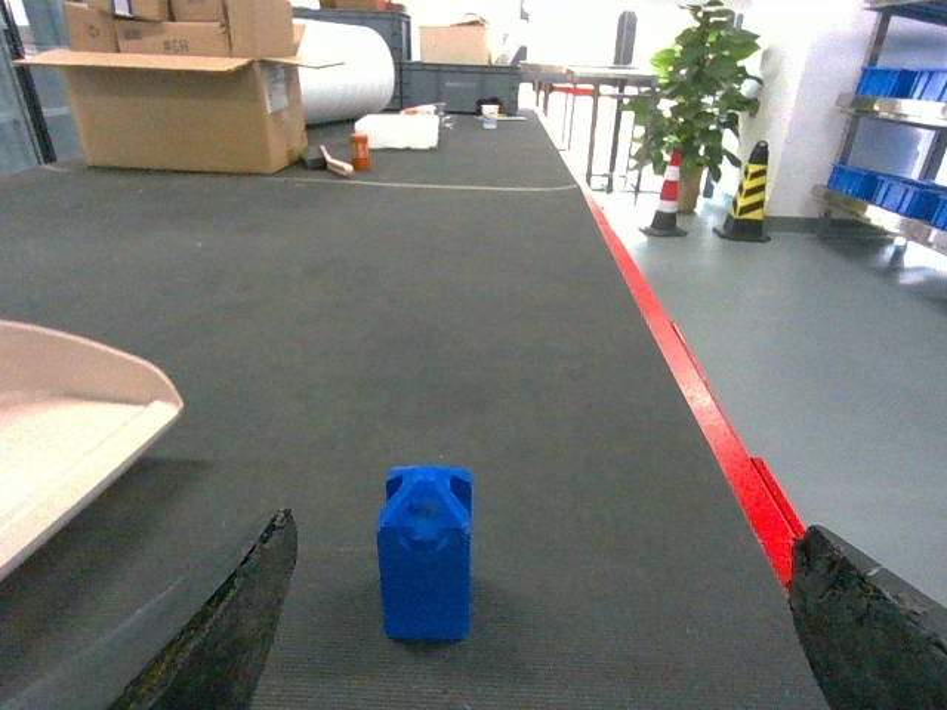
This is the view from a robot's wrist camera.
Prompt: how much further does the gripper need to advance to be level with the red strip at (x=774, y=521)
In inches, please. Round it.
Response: The forward offset of the red strip at (x=774, y=521) from the gripper's fingertips along the gripper's axis is 9 in.

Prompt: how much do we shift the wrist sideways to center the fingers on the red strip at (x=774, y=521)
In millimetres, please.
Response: The lateral shift required before the jaws line up with the red strip at (x=774, y=521) is 186 mm right.

